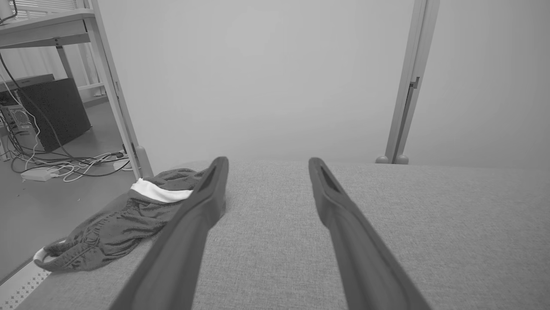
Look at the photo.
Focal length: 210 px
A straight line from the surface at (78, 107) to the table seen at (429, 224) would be 223.3 centimetres long.
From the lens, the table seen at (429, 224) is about 27.0 centimetres away.
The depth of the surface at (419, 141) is 68.1 centimetres.
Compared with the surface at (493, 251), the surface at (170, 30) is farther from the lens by 41.6 centimetres.
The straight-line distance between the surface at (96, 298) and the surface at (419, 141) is 83.6 centimetres.
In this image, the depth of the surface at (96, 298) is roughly 21.2 centimetres.
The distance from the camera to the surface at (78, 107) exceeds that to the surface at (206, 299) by 138.2 centimetres.
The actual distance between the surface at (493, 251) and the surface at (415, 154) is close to 53.1 centimetres.
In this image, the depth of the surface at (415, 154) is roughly 70.1 centimetres.
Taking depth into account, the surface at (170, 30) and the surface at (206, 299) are 73.0 centimetres apart.
